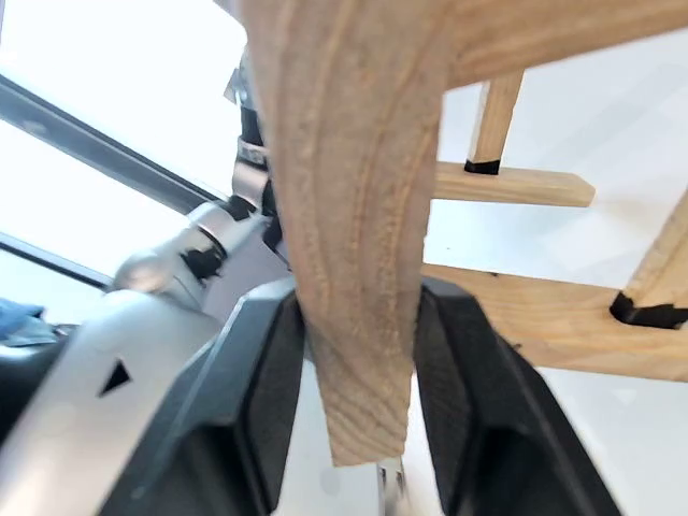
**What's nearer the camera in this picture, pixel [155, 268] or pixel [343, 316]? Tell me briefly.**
Pixel [343, 316], by the look of it.

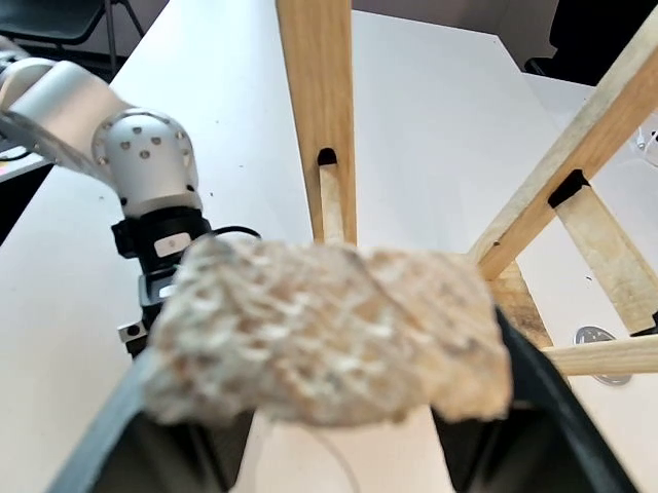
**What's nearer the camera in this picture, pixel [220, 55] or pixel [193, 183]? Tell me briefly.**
Pixel [193, 183], by the look of it.

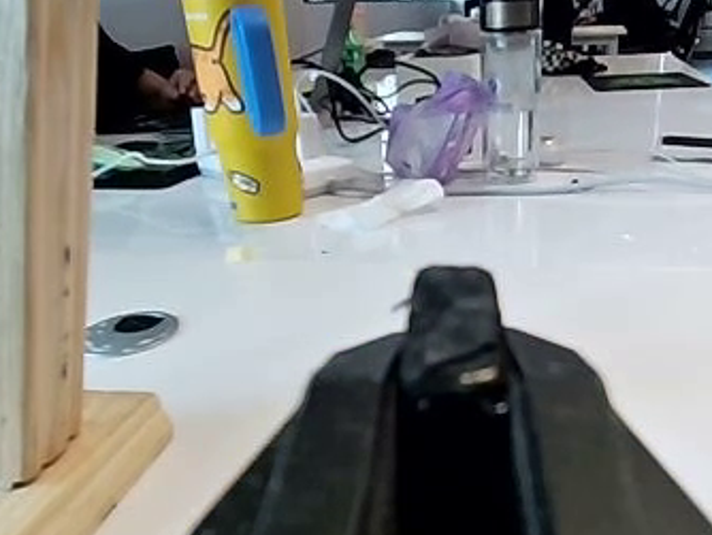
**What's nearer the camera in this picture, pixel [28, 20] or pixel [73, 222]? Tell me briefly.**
Pixel [28, 20], by the look of it.

